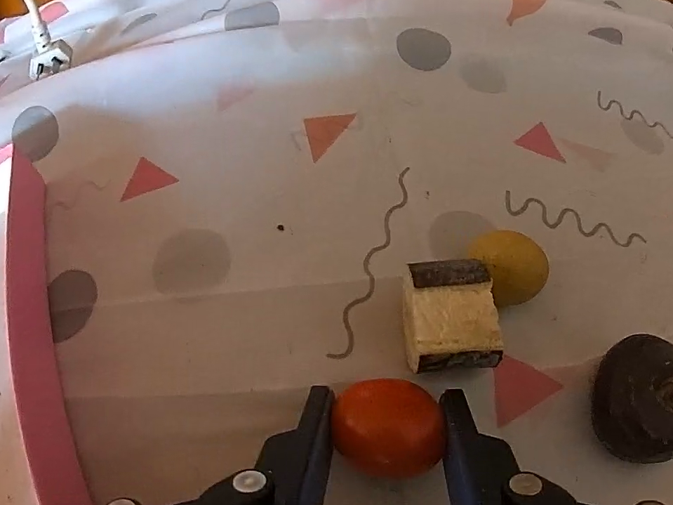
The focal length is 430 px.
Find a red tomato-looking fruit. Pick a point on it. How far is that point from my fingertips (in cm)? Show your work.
Where the fingertips would meet: at (384, 401), depth ~ 13.1 cm
Red tomato-looking fruit: at (386, 423), depth ~ 10.2 cm
Ahead = object depth - fingertip depth = 10.2 - 13.1 = -2.9 cm
Right of the fingertips ~ 0.1 cm
Down from the fingertips ~ -0.2 cm
Distance = sqrt(ahead**2 + right**2 + down**2) = sqrt((-2.9)**2 + 0.1**2 + (-0.2)**2) = 2.9 cm
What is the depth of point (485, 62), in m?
0.22
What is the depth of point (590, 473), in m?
0.12
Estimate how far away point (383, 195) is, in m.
0.17
